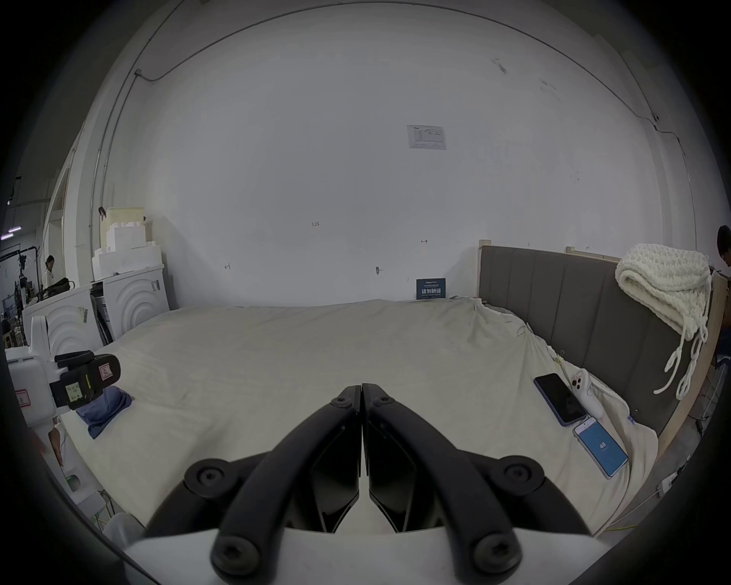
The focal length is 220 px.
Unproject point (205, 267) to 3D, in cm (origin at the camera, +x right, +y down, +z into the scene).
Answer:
(-112.7, -18.1, 124.6)

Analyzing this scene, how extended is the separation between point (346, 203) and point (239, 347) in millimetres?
901

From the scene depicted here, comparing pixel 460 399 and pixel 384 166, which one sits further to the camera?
pixel 384 166

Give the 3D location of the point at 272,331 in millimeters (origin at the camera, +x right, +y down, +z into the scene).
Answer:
(-385, 159, 829)

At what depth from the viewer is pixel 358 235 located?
1178 millimetres

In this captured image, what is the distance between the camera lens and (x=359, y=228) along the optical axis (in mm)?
1168

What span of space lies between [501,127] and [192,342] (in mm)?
2073

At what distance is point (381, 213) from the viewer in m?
1.145

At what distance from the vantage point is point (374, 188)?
1.113 metres

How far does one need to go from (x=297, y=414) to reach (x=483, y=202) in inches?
53.32

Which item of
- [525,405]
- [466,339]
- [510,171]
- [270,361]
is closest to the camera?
[525,405]

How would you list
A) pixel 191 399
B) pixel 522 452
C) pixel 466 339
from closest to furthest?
1. pixel 522 452
2. pixel 191 399
3. pixel 466 339

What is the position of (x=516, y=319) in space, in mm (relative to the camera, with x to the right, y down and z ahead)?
(545, 97, 662)

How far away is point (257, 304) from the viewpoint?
1.290 meters

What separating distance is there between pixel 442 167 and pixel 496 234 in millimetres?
511

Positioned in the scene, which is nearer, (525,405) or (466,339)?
(525,405)

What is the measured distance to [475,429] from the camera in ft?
1.065

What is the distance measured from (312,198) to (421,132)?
0.758m

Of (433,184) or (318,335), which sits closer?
(318,335)

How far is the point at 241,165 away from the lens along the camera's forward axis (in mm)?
1082

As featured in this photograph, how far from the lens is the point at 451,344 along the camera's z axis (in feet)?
2.111

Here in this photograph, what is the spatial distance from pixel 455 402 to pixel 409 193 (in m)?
1.065

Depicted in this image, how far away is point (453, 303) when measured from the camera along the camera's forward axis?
104.3 cm
